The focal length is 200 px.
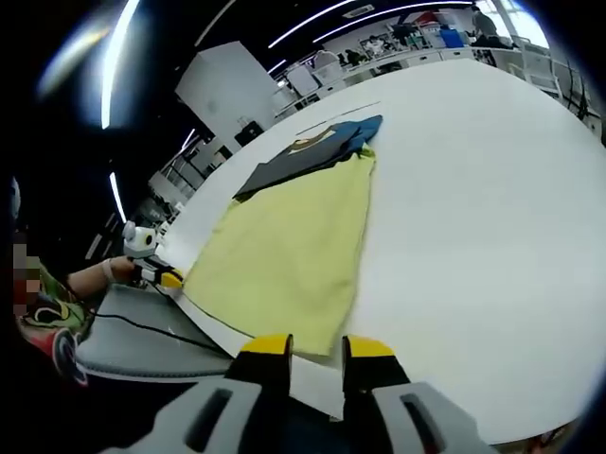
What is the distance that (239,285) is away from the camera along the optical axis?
229 mm

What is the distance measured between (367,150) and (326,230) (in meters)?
0.128

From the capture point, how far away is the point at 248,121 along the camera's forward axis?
245.1cm

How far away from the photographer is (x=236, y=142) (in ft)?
9.203

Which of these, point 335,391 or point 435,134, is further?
point 435,134

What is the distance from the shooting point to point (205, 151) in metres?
4.484

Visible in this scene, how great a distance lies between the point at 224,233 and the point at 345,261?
29.5 cm

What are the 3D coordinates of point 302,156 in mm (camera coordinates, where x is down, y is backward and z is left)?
(-169, -368, 23)

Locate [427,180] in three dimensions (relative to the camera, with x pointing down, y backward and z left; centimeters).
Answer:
(-5.9, -16.1, -10.7)

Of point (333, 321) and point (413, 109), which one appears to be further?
point (413, 109)

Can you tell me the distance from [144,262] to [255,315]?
0.338 m

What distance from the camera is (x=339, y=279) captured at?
5.94 inches

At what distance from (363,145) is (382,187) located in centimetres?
9.0

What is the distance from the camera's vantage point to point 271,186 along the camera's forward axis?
370mm

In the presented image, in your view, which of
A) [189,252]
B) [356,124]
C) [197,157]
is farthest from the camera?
[197,157]

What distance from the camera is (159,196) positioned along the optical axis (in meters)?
4.502

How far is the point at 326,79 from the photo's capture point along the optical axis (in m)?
1.785
